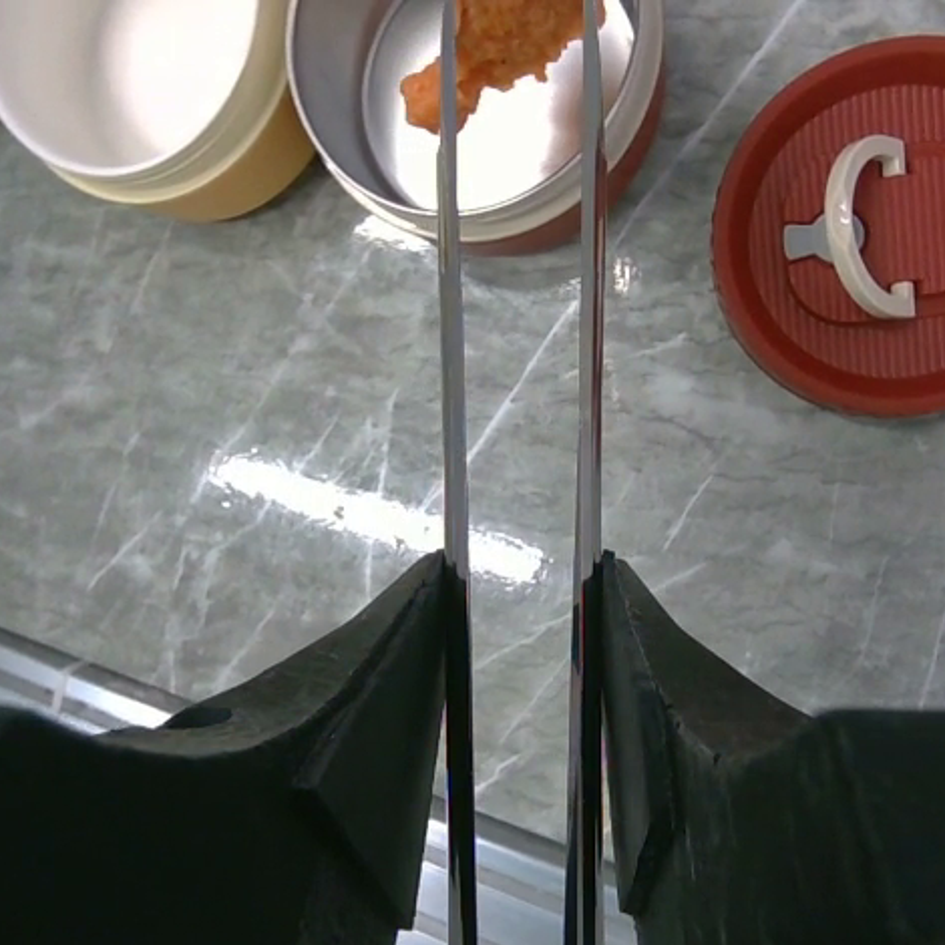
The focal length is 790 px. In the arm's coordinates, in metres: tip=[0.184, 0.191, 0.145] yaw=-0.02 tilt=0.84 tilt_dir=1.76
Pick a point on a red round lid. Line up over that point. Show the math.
Red round lid: pixel (909, 232)
Going straight down, the gripper lands at: (629, 505)
Error right in the image ≈ 0.089 m
Error up in the image ≈ 0.088 m
Image right, in the arm's axes = (cos(yaw), sin(yaw)) = (cos(-0.02), sin(-0.02)) = (1.000, -0.020)
Image up, in the arm's axes = (-sin(yaw), cos(yaw)) = (0.020, 1.000)
Move = error right · image right + error up · image up = 0.089 · (1.000, -0.020) + 0.088 · (0.020, 1.000) = (0.091, 0.086) m
Target = tip + move = (0.184, 0.191) + (0.091, 0.086) = (0.275, 0.277) m
Distance to move = √(0.091² + 0.086²) = 0.125 m
Lined up before the move (within 0.02 m)? 0.125 ≥ 0.02, so no
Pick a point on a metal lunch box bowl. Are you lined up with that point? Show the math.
Metal lunch box bowl: pixel (350, 51)
Going straight down, the gripper lands at: (629, 505)
Error right in the image ≈ -0.091 m
Error up in the image ≈ 0.155 m
Image right, in the arm's axes = (cos(yaw), sin(yaw)) = (cos(-0.02), sin(-0.02)) = (1.000, -0.020)
Image up, in the arm's axes = (-sin(yaw), cos(yaw)) = (0.020, 1.000)
Move = error right · image right + error up · image up = -0.091 · (1.000, -0.020) + 0.155 · (0.020, 1.000) = (-0.088, 0.157) m
Target = tip + move = (0.184, 0.191) + (-0.088, 0.157) = (0.096, 0.348) m
Distance to move = √((-0.088)² + 0.157²) = 0.180 m
Lined up (within 0.02 m)? 0.180 ≥ 0.02, so no
